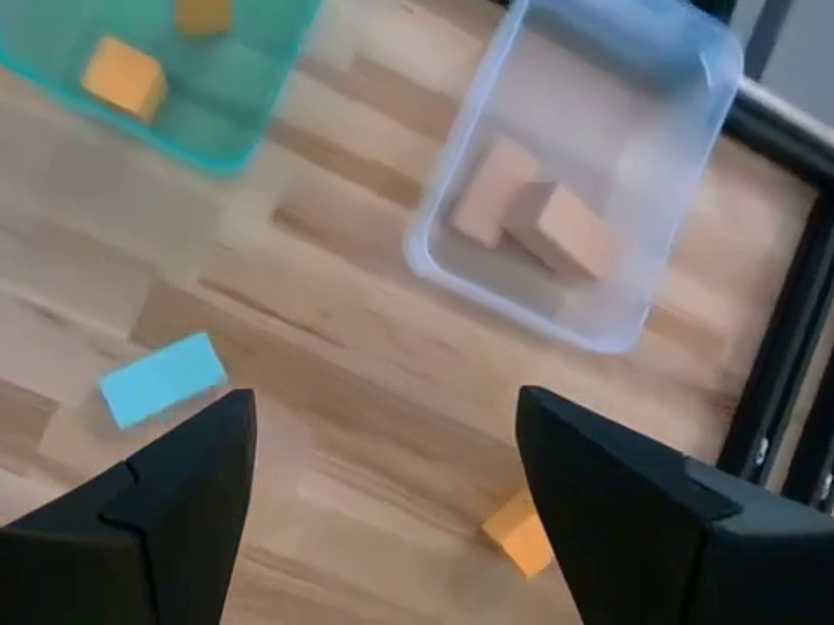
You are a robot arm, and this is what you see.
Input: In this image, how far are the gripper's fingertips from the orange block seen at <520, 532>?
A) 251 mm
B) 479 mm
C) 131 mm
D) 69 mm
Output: A
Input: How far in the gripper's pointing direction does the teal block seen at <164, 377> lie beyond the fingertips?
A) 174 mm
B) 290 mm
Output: A
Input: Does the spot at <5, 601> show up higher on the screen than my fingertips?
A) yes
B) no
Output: B
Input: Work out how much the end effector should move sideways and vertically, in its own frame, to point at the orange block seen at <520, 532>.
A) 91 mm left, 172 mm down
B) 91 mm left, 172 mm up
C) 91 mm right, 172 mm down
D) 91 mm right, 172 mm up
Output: C
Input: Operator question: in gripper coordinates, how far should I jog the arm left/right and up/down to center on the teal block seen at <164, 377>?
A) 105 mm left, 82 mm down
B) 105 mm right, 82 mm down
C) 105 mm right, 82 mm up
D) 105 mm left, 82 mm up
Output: A
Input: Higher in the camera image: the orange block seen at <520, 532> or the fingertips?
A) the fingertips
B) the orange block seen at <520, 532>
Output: A
